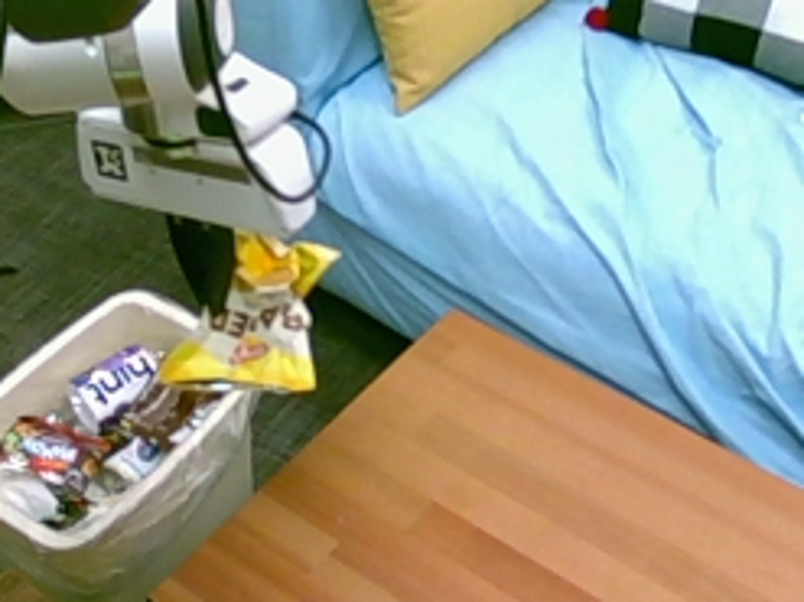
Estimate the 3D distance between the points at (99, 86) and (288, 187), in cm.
17.9
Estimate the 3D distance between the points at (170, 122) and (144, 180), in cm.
8.8
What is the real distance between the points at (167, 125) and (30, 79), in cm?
13.4
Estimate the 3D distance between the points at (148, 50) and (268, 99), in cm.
14.4
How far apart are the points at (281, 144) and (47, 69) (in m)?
0.194
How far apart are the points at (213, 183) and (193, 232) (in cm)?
6.5
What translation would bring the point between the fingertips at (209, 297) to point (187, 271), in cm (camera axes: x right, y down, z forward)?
-1.6, -1.9, -2.3
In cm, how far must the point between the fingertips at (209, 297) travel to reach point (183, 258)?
4.6
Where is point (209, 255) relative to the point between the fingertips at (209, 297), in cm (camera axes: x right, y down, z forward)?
0.4, -3.1, -3.8
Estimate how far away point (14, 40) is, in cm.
78.7
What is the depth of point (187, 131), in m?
0.921
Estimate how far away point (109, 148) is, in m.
0.995
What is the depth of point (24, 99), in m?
0.814
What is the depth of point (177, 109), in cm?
90.4
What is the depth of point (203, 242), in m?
1.006
